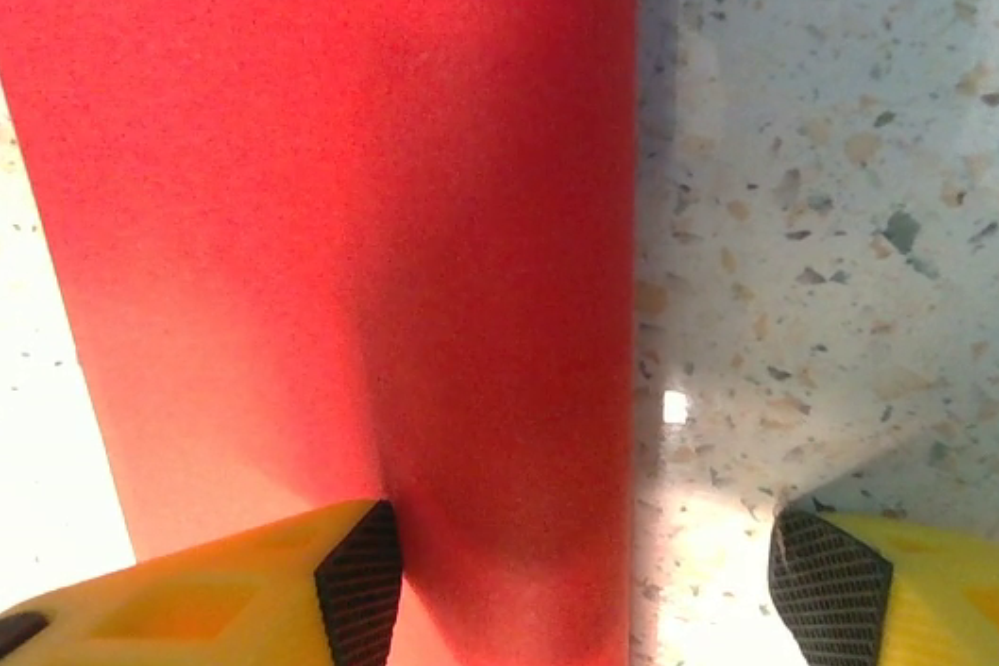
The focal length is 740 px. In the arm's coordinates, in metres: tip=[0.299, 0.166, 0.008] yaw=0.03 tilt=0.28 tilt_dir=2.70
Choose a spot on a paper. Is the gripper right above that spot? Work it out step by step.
Paper: pixel (323, 180)
Going straight down, the gripper lands at: (602, 536)
Offset right in the image ≈ -0.033 m
Offset up in the image ≈ 0.045 m
Image right, in the arm's axes = (cos(yaw), sin(yaw)) = (cos(0.03), sin(0.03)) = (1.000, 0.030)
Image up, in the arm's axes = (-sin(yaw), cos(yaw)) = (-0.030, 1.000)
Move = offset right * image right + offset up * image up = -0.033 * (1.000, 0.030) + 0.045 * (-0.030, 1.000) = (-0.034, 0.044) m
Target = tip + move = (0.299, 0.166) + (-0.034, 0.044) = (0.265, 0.210) m
Length of the move = sqrt((-0.034)^2 + 0.044^2) = 0.056 m
Lined up (within 0.02 m)? 0.056 >= 0.02, so no
